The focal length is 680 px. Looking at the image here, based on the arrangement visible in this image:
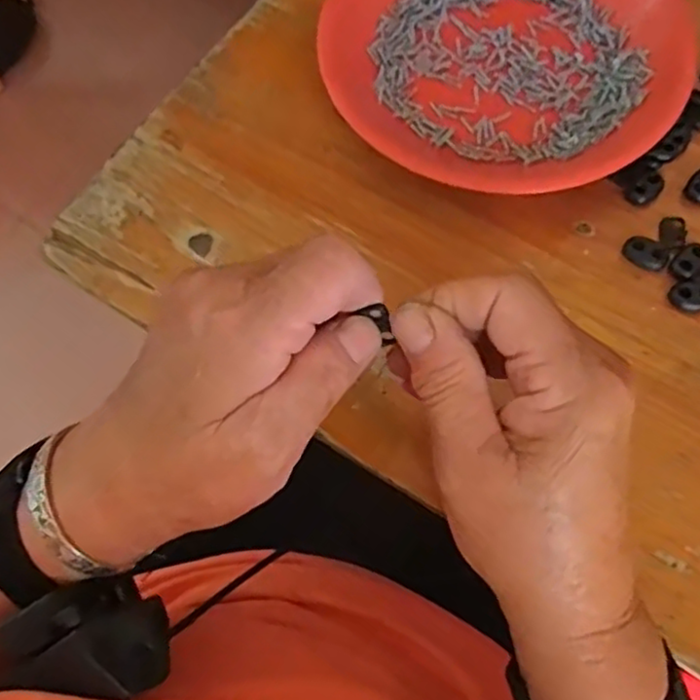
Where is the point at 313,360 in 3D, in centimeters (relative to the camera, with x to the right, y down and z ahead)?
(-1.1, 0.4, 21.9)

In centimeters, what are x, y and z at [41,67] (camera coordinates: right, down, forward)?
(-64.5, -59.1, 149.7)

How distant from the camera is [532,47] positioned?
1.272 feet

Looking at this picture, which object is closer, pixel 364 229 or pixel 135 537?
pixel 135 537

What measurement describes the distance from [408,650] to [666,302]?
20.9 centimetres

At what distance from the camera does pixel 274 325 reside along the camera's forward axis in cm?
20.4

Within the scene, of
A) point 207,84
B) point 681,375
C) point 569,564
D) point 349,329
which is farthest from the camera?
point 207,84

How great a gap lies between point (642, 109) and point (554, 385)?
222 mm

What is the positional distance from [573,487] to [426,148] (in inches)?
8.93

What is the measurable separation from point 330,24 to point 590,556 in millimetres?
308

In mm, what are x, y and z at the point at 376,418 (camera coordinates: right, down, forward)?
(13, 32, 322)

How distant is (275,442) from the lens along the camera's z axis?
0.207m

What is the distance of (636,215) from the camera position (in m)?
0.347

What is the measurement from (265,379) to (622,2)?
1.074ft

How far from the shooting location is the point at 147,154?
38.5cm

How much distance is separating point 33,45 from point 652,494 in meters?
1.614

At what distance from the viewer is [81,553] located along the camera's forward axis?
235 mm

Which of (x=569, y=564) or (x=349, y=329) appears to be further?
(x=349, y=329)

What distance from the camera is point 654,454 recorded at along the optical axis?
0.992 ft

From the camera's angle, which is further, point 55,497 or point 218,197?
point 218,197

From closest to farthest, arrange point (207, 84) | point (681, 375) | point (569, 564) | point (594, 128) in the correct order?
point (569, 564)
point (681, 375)
point (594, 128)
point (207, 84)

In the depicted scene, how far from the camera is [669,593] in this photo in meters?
0.281

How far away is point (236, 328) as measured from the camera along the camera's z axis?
202 millimetres
